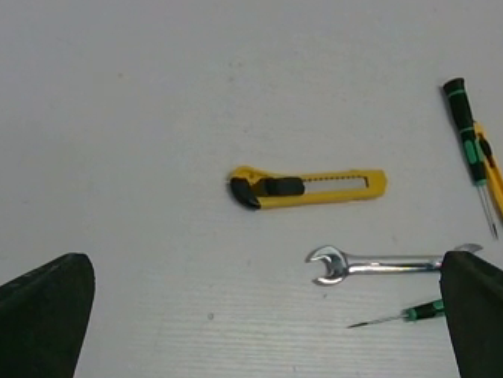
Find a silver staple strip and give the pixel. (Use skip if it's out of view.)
skip
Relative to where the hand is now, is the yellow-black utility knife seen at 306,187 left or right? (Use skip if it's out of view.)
Right.
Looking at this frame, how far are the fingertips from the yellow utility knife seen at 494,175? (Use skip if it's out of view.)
About 40.2 cm.
